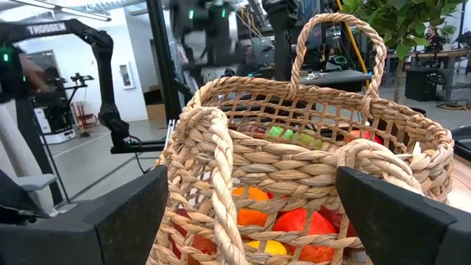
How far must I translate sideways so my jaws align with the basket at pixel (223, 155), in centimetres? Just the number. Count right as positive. -1.6
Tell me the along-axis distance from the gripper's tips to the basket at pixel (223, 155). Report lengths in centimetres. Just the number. 2.1
